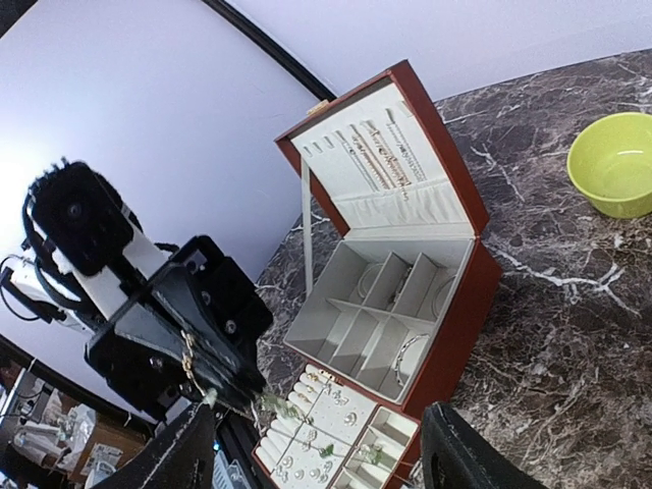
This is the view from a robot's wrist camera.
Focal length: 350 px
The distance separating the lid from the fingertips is thirty-one centimetres.
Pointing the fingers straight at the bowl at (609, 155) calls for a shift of twenty-nine centimetres right and six centimetres up.
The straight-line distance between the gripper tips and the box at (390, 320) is twenty-eight centimetres.
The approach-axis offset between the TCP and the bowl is twenty-one centimetres.
